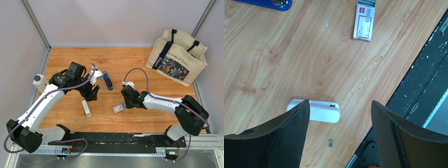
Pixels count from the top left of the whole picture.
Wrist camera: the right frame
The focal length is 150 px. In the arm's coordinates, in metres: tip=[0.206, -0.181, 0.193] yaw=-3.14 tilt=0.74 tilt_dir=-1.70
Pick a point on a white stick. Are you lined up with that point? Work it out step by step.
White stick: pixel (318, 111)
Going straight down, the gripper lands at: (329, 80)
Error right in the picture ≈ -0.024 m
Error up in the picture ≈ -0.055 m
Picture right, in the arm's axes = (cos(yaw), sin(yaw)) = (cos(-3.14), sin(-3.14)) = (-1.000, -0.002)
Picture up, in the arm's axes = (-sin(yaw), cos(yaw)) = (0.002, -1.000)
Move = error right × picture right + error up × picture up = -0.024 × (-1.000, -0.002) + (-0.055) × (0.002, -1.000) = (0.024, 0.055) m
Goal = tip + move = (0.206, -0.181) + (0.024, 0.055) = (0.230, -0.126) m
Distance to move = √(0.024² + 0.055²) = 0.060 m
Lined up (within 0.02 m)? 0.060 ≥ 0.02, so no
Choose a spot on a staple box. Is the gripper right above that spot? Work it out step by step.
Staple box: pixel (364, 19)
Going straight down, the gripper lands at: (329, 80)
Error right in the picture ≈ 0.069 m
Error up in the picture ≈ 0.127 m
Picture right, in the arm's axes = (cos(yaw), sin(yaw)) = (cos(-3.14), sin(-3.14)) = (-1.000, -0.002)
Picture up, in the arm's axes = (-sin(yaw), cos(yaw)) = (0.002, -1.000)
Move = error right × picture right + error up × picture up = 0.069 × (-1.000, -0.002) + 0.127 × (0.002, -1.000) = (-0.069, -0.127) m
Goal = tip + move = (0.206, -0.181) + (-0.069, -0.127) = (0.137, -0.308) m
Distance to move = √((-0.069)² + (-0.127)²) = 0.145 m
Lined up (within 0.02 m)? 0.145 ≥ 0.02, so no
